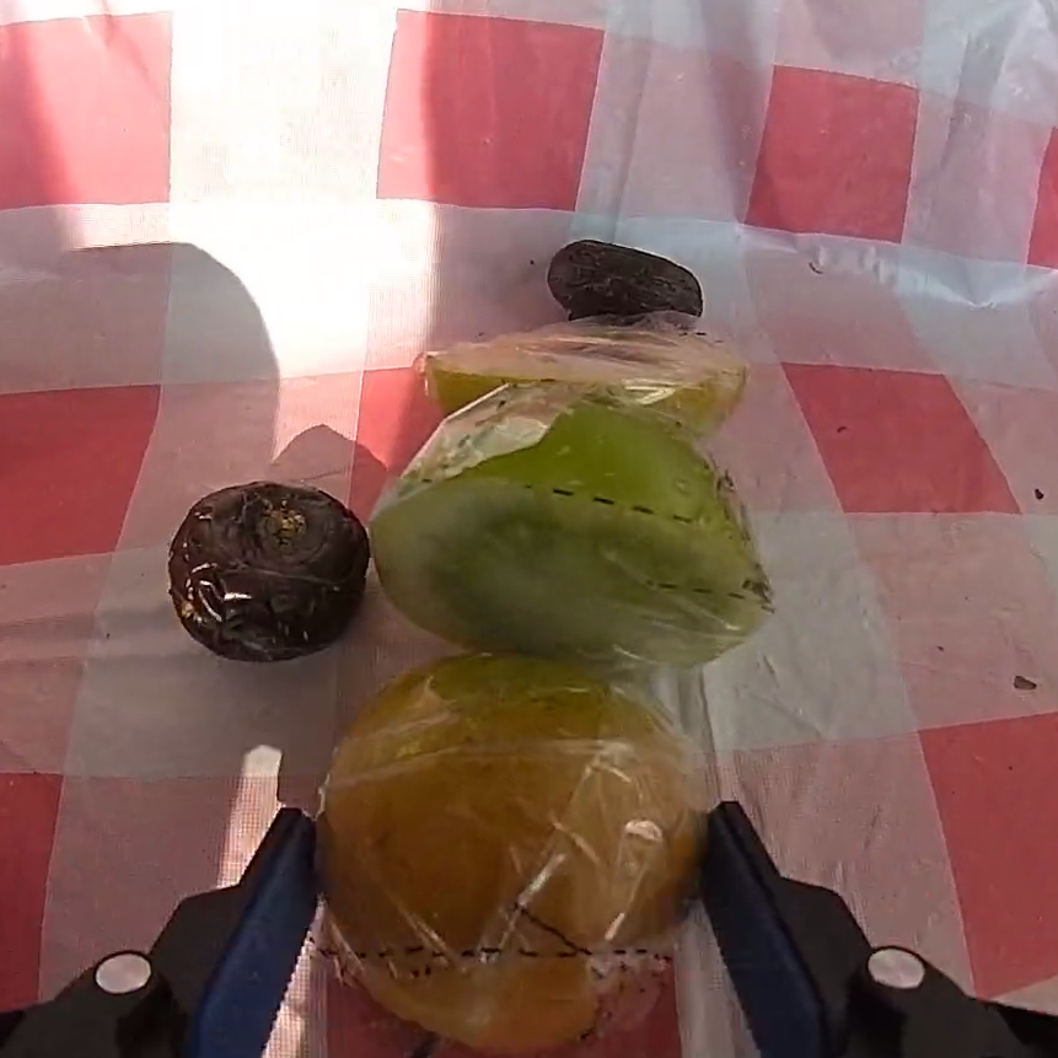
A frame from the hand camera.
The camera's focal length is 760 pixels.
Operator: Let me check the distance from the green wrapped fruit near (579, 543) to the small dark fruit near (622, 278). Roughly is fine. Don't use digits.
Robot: One hundred four millimetres
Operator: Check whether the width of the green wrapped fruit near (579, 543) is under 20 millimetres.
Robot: No
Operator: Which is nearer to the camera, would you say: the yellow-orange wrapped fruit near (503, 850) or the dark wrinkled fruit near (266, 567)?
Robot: The yellow-orange wrapped fruit
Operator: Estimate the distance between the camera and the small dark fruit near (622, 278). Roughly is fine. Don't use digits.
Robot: One hundred sixty-eight millimetres
